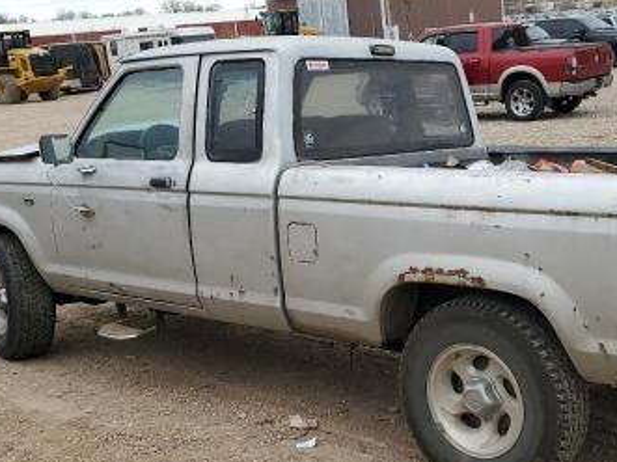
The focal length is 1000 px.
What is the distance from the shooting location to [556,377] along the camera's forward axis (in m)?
3.60

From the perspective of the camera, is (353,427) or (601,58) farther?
(601,58)

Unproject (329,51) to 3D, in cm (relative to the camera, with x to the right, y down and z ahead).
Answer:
(10, -87, 488)

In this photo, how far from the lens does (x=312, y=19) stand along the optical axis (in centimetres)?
5151

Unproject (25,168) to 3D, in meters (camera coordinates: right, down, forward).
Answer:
(-1.63, -0.36, 6.03)

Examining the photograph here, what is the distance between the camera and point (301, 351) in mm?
6102

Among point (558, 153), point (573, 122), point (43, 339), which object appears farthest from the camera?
point (573, 122)

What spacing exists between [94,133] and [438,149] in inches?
74.6

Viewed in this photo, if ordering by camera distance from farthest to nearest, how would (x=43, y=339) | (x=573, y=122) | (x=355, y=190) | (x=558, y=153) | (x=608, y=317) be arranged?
(x=573, y=122) > (x=43, y=339) > (x=558, y=153) > (x=355, y=190) > (x=608, y=317)

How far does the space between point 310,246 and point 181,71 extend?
1341 millimetres

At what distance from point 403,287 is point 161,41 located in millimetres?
32703

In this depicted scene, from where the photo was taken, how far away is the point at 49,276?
19.6 feet

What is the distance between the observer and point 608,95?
71.2ft

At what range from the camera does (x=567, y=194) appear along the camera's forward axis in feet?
11.3

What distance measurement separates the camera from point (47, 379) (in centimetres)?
604

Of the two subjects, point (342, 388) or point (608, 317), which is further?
point (342, 388)

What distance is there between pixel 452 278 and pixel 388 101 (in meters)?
1.58

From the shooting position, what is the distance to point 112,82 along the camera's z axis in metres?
5.55

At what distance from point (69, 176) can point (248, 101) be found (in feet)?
4.50

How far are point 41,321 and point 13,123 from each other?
69.4 ft

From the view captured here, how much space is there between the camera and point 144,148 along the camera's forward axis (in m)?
5.30

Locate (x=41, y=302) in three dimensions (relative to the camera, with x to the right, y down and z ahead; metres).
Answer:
(-1.59, 0.44, 6.19)
